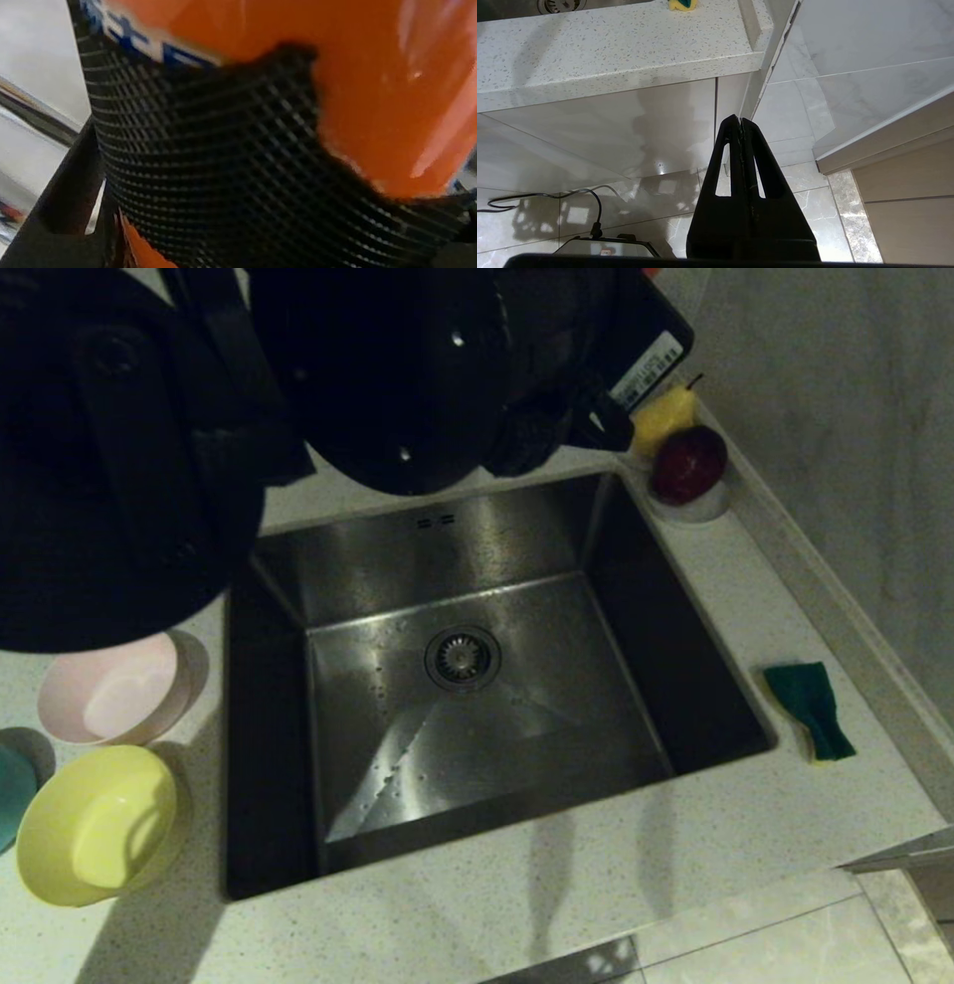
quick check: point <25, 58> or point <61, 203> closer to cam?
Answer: Point <61, 203>.
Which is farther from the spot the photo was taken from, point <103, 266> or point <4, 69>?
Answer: Point <4, 69>.
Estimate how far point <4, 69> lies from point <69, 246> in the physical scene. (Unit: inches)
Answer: 14.4 inches.
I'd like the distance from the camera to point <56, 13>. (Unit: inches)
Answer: 16.2 inches.
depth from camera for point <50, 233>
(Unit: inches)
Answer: 3.4 inches.
